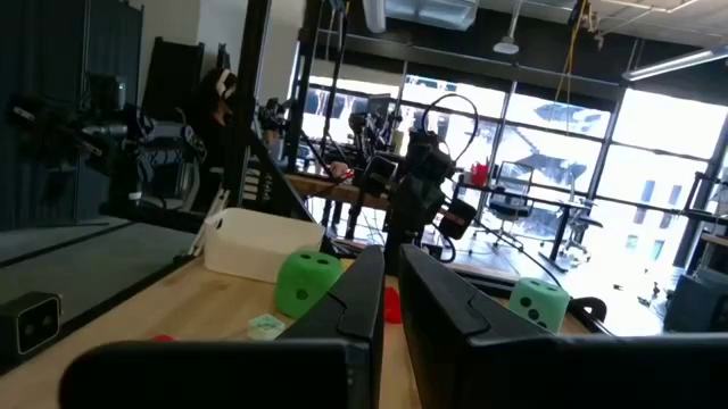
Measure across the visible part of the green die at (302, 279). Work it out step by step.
Real size ≈ 9.8 cm
Edge pixels: (278, 308), (324, 254)
Size in pixels = √((324 - 278)² + (308 - 254)²) = 71 px
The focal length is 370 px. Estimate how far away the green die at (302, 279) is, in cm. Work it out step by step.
Depth = focal length · real size / size in pixels = 370 · 9.8 / 71 = 51.1 cm
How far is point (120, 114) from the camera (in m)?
0.754
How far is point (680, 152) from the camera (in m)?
4.326
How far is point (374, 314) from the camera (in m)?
0.067
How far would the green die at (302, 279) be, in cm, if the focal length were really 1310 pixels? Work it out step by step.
Depth = focal length · real size / size in pixels = 1310 · 9.8 / 71 = 180.8 cm
